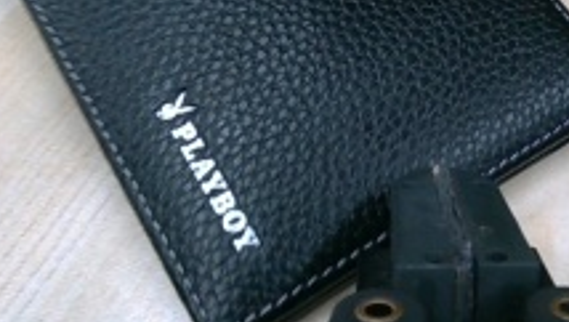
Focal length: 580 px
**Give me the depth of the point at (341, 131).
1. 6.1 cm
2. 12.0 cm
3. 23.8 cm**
2

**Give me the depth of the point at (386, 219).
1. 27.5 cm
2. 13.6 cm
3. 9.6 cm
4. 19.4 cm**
3

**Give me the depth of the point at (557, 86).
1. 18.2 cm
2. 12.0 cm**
2

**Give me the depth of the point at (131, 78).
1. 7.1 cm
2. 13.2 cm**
2

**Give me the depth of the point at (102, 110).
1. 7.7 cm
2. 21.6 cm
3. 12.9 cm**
3

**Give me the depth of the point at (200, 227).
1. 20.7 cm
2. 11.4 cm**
2

